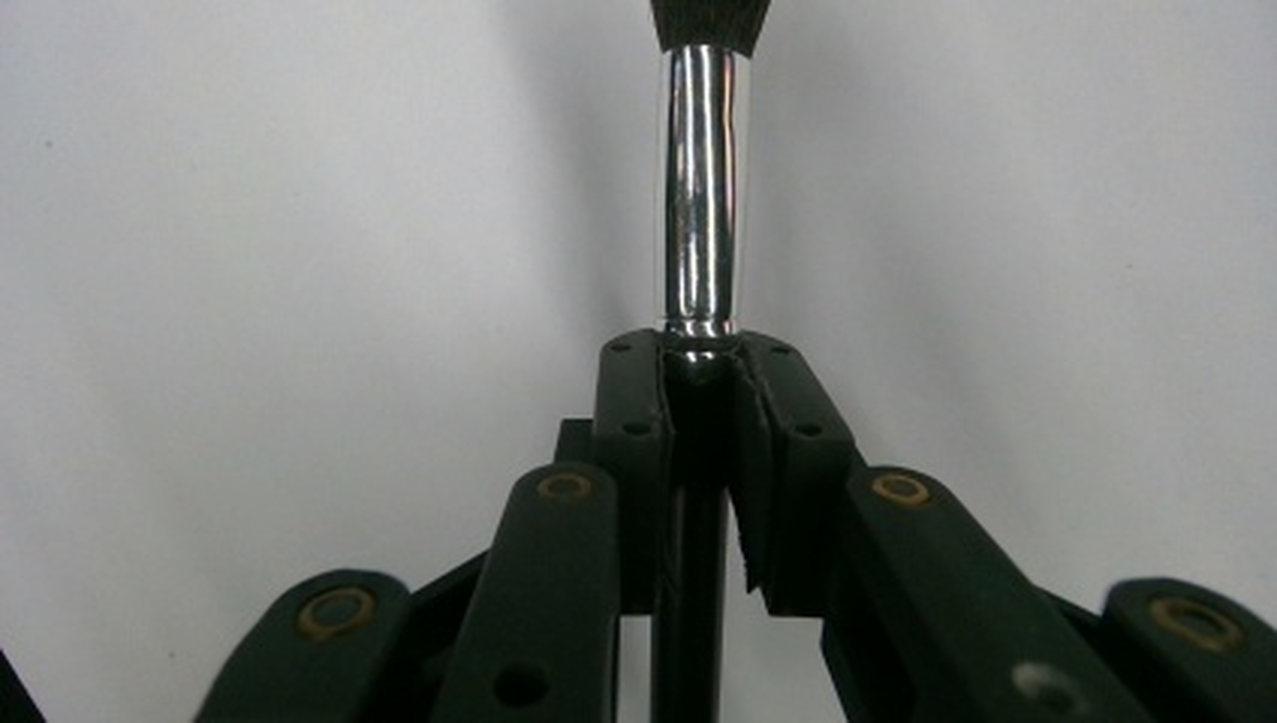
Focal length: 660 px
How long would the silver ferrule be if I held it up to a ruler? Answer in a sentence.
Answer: It comes to about 0.039 meters.
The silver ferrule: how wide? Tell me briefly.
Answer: 0.010 meters wide.
